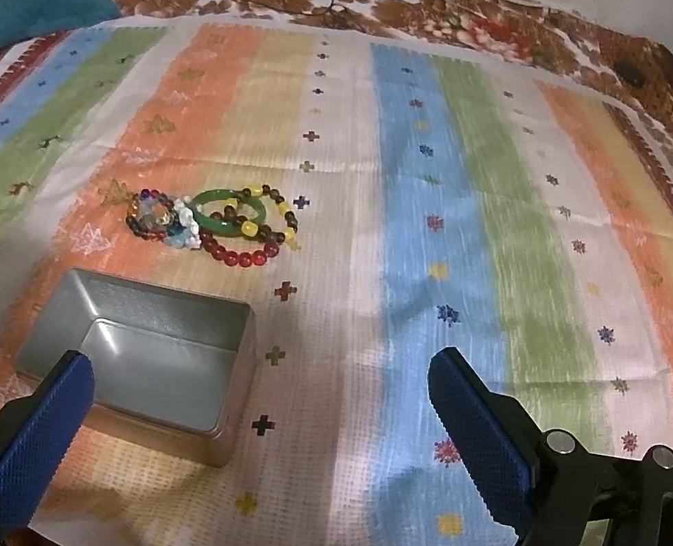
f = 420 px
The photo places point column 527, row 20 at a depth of 81 cm.
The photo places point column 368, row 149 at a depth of 48 cm.
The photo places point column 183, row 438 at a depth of 21 cm.
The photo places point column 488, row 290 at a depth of 38 cm.
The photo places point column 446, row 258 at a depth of 40 cm.
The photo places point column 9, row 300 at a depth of 28 cm.
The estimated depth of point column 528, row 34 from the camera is 79 cm.
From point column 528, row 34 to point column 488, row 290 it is 76 cm.
